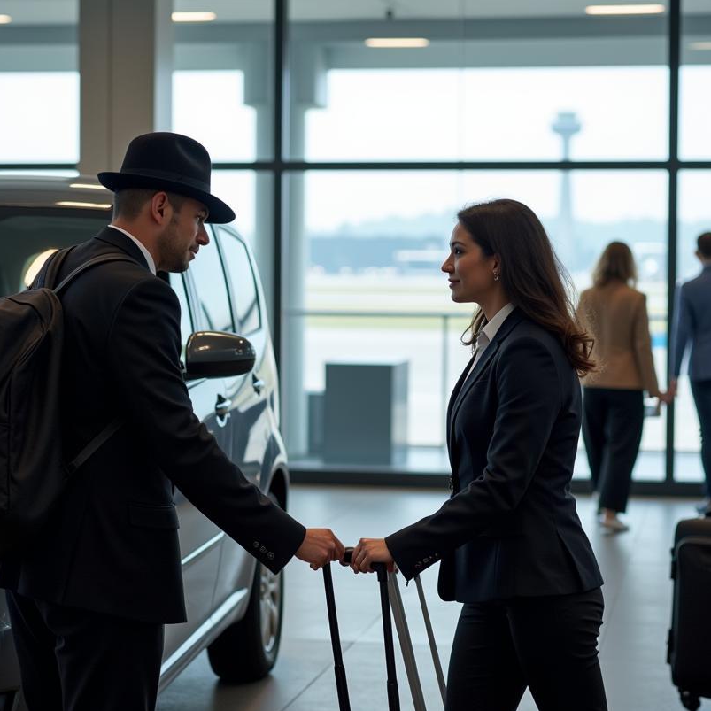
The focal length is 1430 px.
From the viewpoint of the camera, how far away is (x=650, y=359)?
9365 millimetres

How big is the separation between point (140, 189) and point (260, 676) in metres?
3.08

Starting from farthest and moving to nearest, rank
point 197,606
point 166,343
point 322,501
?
point 322,501 > point 197,606 > point 166,343

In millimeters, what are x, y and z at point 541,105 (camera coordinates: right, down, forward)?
(1527, -2051, 11854)

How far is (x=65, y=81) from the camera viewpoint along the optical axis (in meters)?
12.6

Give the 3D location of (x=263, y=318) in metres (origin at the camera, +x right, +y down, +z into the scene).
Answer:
(-0.38, -0.15, 5.88)

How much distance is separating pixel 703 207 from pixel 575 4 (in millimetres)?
1969

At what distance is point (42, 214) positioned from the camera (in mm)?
4537

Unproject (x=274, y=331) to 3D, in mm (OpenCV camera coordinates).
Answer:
(-703, -206, 12344)

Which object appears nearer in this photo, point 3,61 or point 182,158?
point 182,158

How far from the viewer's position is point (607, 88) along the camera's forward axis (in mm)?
11789

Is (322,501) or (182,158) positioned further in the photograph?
(322,501)

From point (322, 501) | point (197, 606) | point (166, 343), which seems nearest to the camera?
point (166, 343)

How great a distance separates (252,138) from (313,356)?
194 cm

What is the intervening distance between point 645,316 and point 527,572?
669cm

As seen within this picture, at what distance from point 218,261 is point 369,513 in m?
5.33

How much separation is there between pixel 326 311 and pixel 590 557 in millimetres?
9242

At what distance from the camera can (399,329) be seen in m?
12.0

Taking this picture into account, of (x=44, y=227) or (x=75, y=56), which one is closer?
(x=44, y=227)

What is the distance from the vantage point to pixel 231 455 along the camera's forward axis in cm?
480

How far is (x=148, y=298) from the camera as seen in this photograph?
2.71 m

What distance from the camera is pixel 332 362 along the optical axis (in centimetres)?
1219

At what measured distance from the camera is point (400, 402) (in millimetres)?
12080
